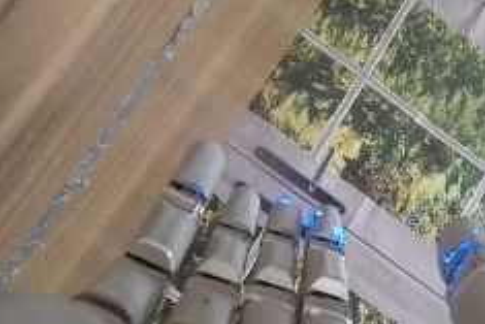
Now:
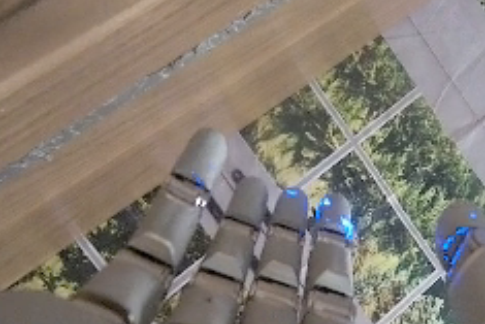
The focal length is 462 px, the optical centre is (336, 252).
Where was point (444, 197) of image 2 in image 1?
[472, 95]
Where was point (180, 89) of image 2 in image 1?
[186, 68]
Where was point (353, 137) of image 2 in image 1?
[362, 69]
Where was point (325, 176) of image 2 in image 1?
[345, 121]
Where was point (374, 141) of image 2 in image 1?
[384, 65]
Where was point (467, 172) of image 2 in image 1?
out of view
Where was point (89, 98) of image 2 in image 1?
[106, 99]
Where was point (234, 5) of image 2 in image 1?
out of view
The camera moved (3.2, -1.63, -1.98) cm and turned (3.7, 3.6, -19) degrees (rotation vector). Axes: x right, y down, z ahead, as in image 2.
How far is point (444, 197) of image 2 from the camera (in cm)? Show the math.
Same point in image 1: (472, 95)
Lens distortion: small, but non-square pixels can throw off triangulation
Estimated depth ~ 61.4 cm
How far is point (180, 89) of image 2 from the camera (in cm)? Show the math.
Same point in image 1: (186, 68)
Lens distortion: small, but non-square pixels can throw off triangulation
Estimated depth ~ 33.8 cm
